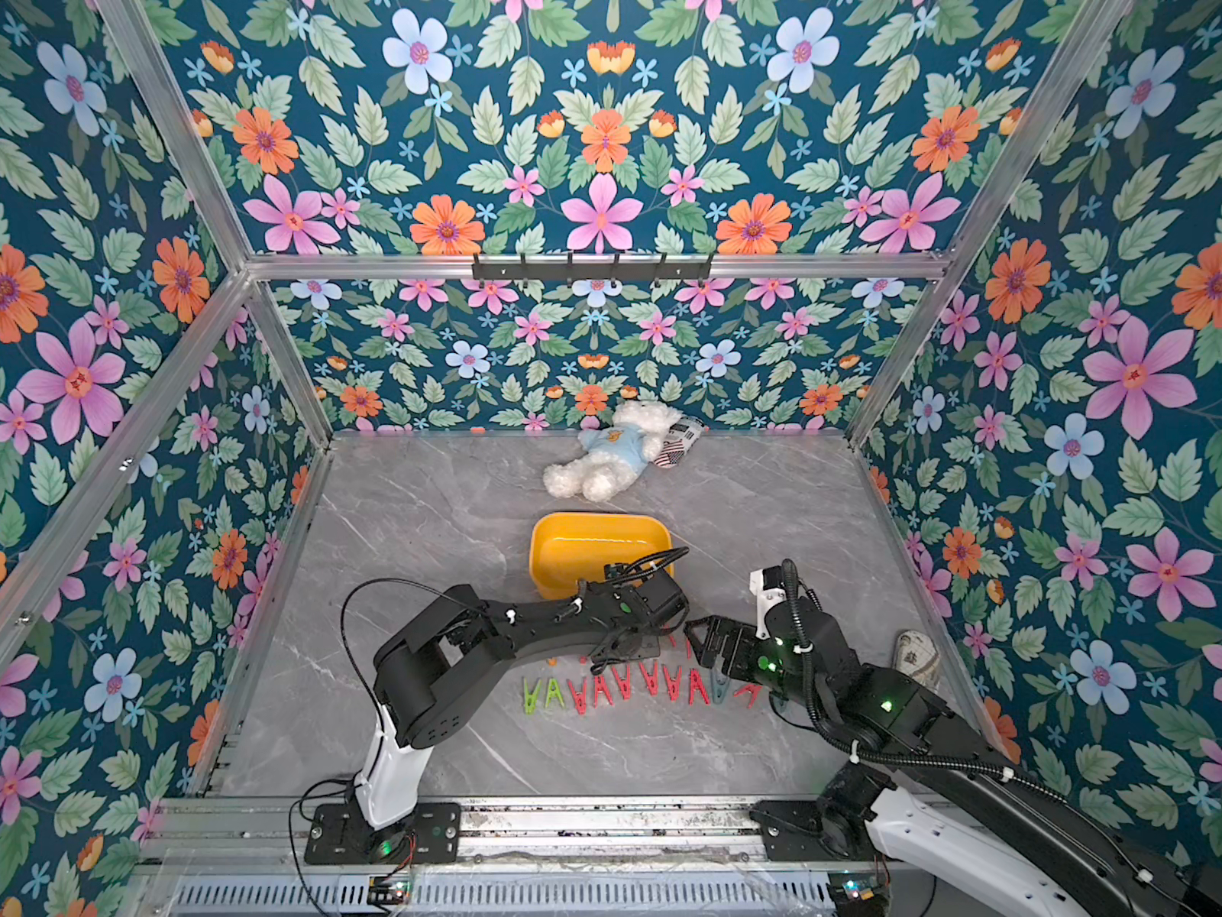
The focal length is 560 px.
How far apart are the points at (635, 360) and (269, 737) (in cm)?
90.5
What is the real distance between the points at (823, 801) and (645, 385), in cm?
78.3
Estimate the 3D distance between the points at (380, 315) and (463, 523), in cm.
41.7
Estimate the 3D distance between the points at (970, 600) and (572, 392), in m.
0.808
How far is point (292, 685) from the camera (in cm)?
88.5
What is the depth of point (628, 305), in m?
1.028
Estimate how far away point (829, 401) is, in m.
1.203
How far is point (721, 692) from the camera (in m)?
0.863
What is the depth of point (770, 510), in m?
1.103
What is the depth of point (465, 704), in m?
0.487
